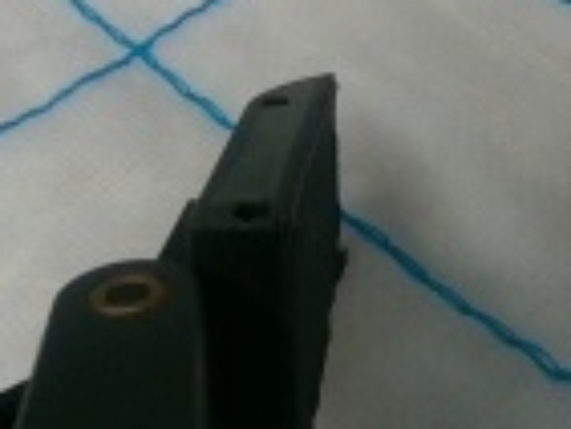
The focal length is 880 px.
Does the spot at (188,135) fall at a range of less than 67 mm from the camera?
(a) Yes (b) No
(b)
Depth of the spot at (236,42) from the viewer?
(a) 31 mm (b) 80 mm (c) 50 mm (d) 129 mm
(d)
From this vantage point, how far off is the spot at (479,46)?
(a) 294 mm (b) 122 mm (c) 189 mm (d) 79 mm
(b)
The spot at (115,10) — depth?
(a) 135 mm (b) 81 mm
(a)
